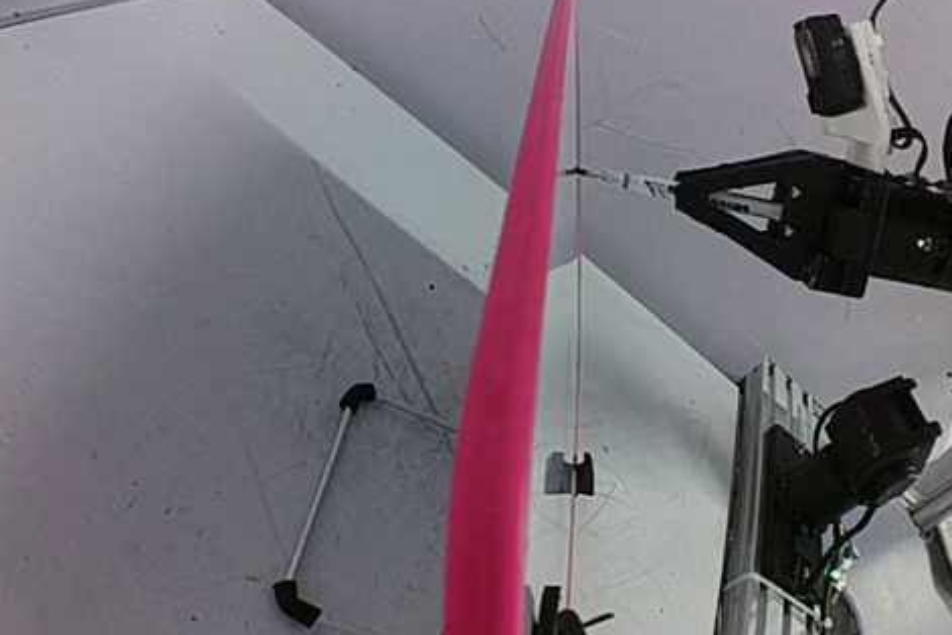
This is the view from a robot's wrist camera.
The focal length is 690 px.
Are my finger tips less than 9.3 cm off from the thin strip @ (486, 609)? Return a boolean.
True
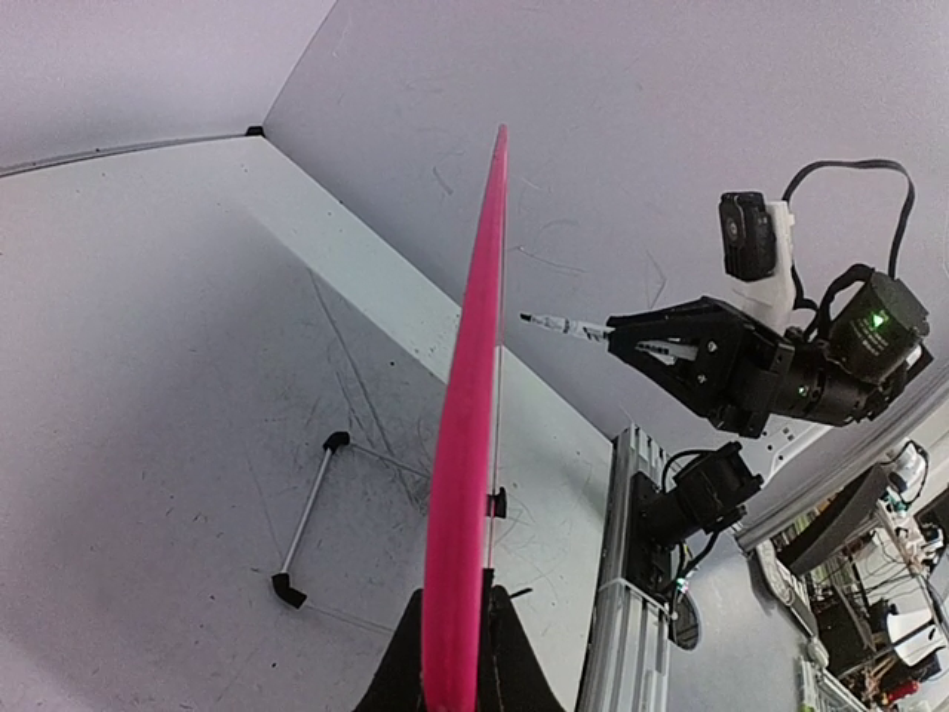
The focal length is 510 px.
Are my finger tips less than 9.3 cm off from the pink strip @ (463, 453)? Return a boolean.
True
